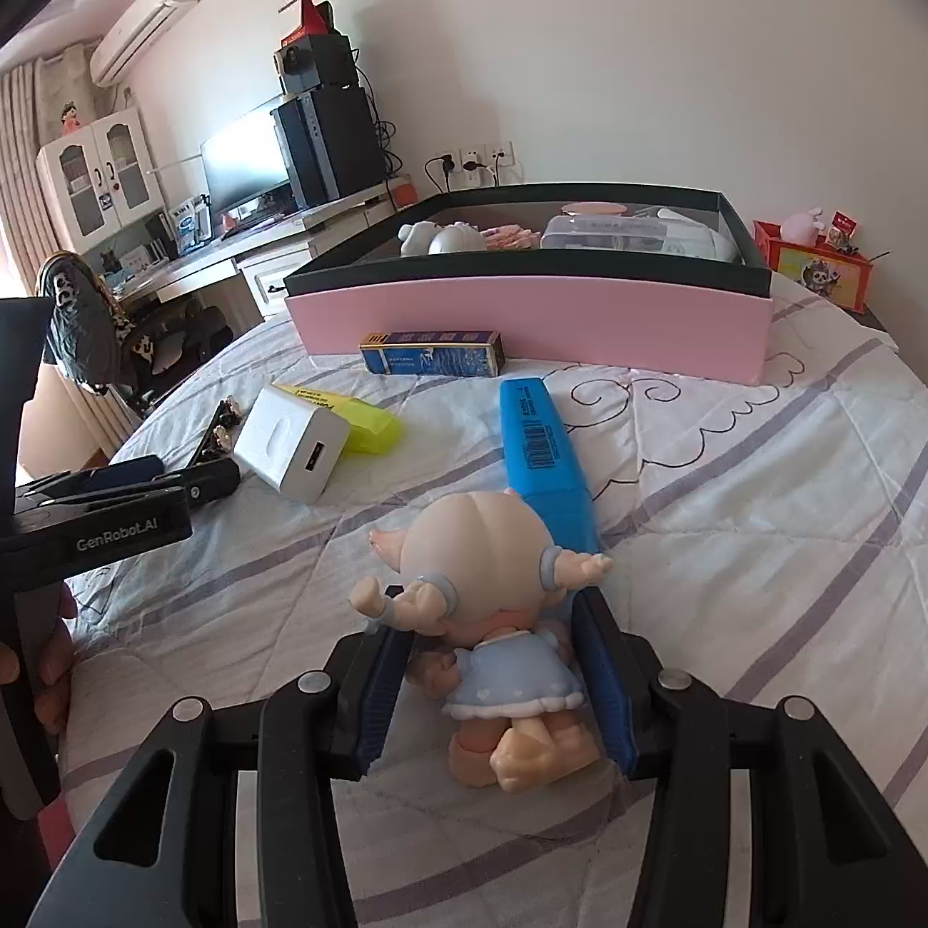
Q1. Assuming they are the same real size, which would fill less of this camera's frame, the white block at x=290, y=440 or the baby doll at x=480, y=565? Format: JSON
A1. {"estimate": "the white block"}

Q2. Suppose the photo fades out column by column, beginning on the right. Is the white block at x=290, y=440 gone before the middle of the picture? Format: JSON
A2. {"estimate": "no"}

Q3. Does the white block at x=290, y=440 appear somewhere other than left of the photo's centre? Format: JSON
A3. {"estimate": "no"}

